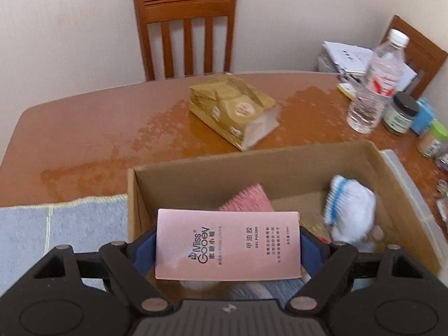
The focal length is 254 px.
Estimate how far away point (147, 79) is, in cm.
92.7
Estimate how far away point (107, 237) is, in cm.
28.7
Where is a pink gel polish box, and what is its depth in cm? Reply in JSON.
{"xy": [228, 244], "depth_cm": 12.3}
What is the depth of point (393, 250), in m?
0.085
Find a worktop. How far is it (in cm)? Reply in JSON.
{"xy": [96, 118], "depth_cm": 42.4}
